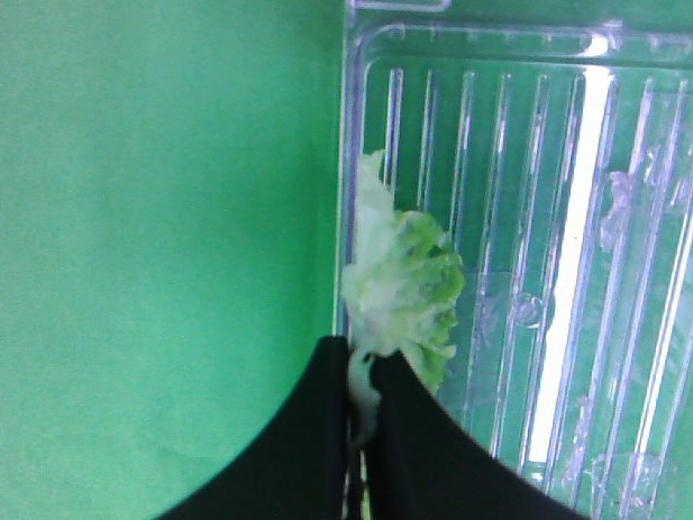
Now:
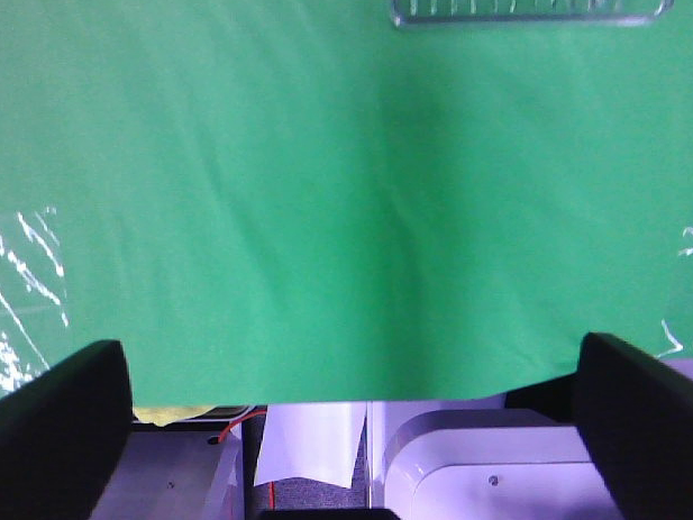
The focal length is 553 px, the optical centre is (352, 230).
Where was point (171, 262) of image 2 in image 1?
out of view
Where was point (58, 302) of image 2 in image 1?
out of view
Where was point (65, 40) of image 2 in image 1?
out of view
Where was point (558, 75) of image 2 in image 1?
out of view
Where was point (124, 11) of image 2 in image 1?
out of view
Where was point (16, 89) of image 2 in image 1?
out of view
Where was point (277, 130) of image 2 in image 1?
out of view
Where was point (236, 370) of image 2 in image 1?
out of view
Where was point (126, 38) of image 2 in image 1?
out of view
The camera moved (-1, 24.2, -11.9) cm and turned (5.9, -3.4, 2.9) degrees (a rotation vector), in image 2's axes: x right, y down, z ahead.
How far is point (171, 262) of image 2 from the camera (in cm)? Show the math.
In image 1: out of view, so can't triangulate
Depth: about 33.1 cm
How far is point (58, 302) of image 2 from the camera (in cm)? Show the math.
In image 1: out of view, so can't triangulate
Depth: about 33.4 cm
